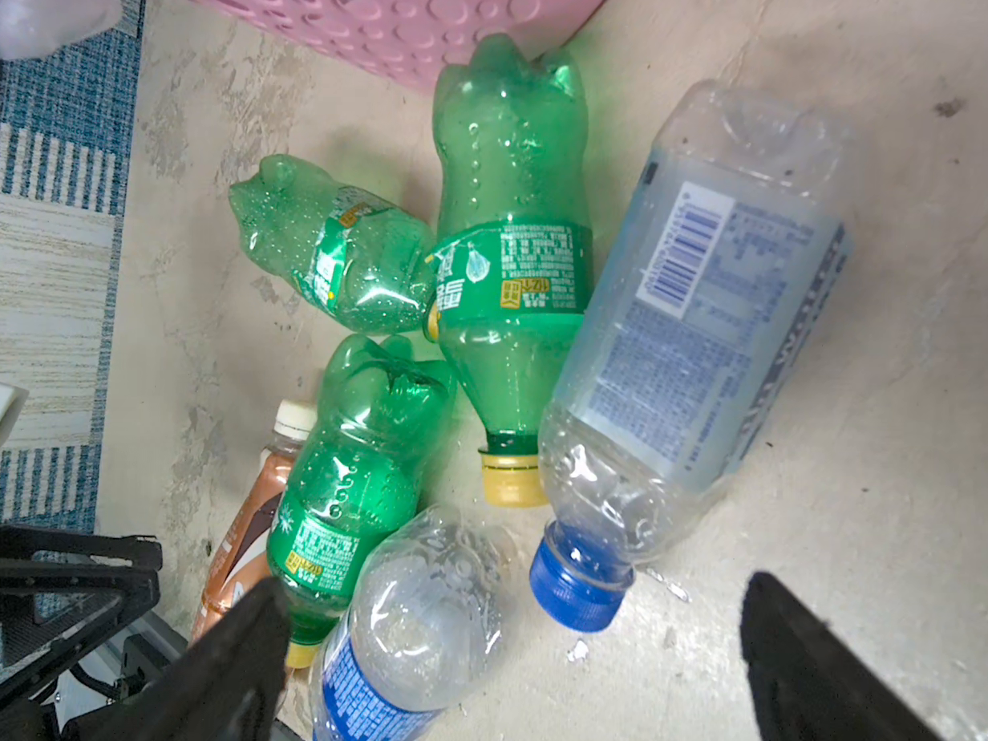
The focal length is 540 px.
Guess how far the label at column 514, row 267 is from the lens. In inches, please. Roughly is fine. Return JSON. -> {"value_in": 7}
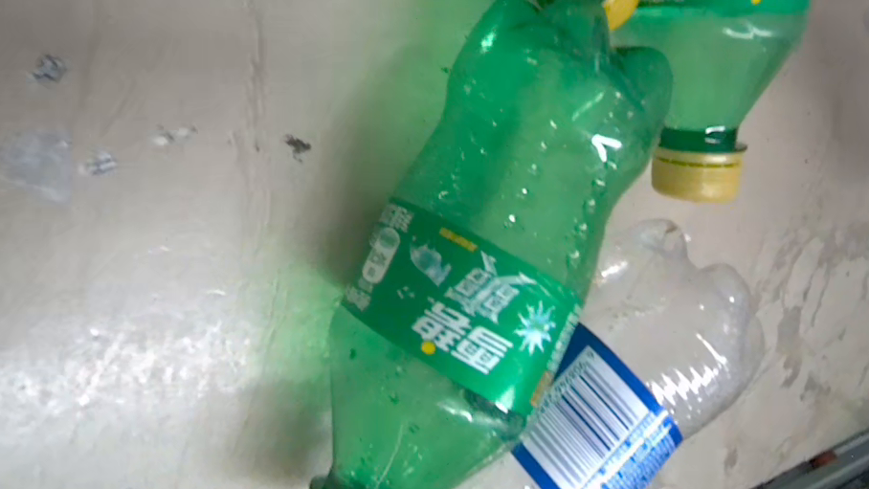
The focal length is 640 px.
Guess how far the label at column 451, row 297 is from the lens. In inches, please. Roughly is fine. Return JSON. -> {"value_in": 6}
